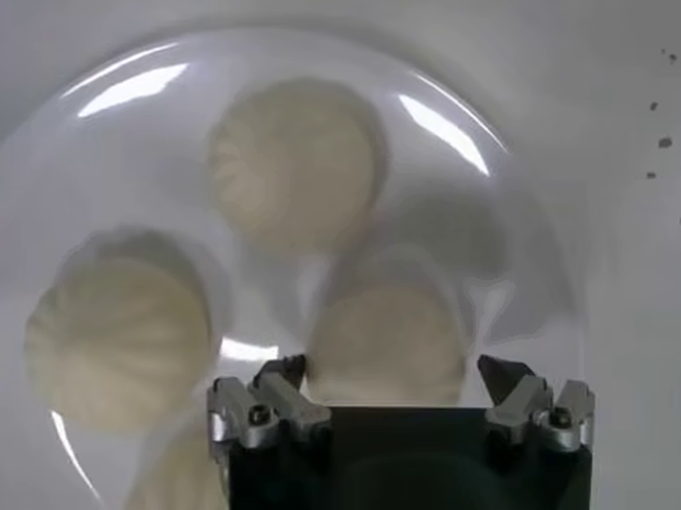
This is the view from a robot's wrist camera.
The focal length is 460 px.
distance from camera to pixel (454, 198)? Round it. Approximately 23 centimetres.
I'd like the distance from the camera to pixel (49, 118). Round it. About 23 centimetres.
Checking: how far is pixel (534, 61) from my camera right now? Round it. Roughly 25 centimetres from the viewpoint.
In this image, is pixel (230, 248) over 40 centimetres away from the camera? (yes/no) No
